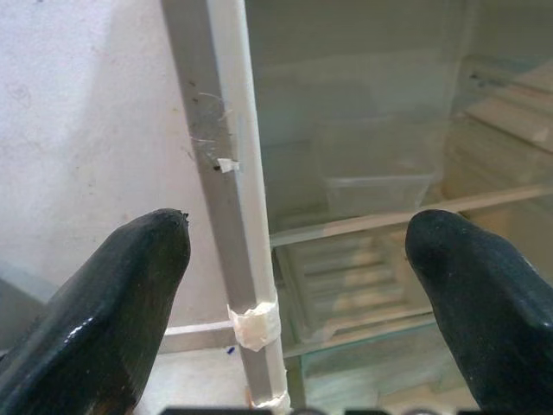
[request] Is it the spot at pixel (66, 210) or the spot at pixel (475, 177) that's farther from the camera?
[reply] spot at pixel (66, 210)
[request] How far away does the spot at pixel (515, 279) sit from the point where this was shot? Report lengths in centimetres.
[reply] 6.4
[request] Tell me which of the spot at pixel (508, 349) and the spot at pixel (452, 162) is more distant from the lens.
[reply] spot at pixel (452, 162)
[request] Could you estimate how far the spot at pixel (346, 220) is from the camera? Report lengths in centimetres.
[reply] 34.7
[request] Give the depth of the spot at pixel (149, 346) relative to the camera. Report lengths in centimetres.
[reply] 7.8
